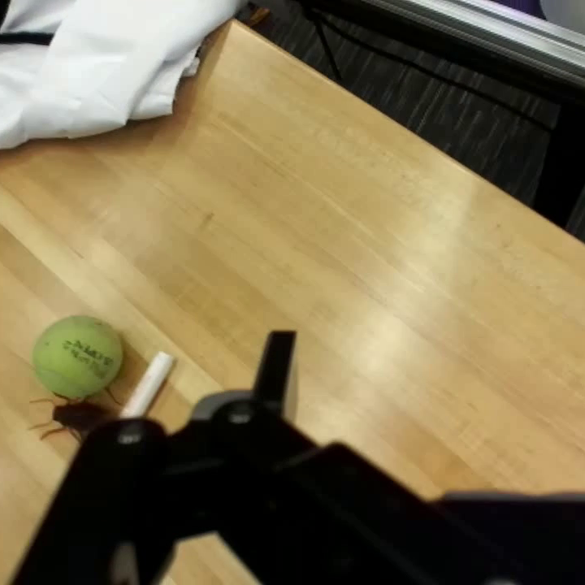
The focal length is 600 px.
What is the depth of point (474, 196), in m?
0.47
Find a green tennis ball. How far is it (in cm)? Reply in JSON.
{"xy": [78, 350], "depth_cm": 44.3}
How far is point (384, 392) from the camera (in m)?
0.45
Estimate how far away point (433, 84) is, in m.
1.55
